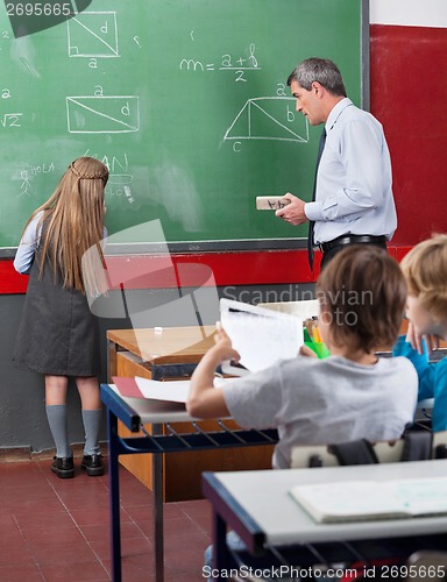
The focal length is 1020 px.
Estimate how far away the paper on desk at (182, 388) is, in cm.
251.8
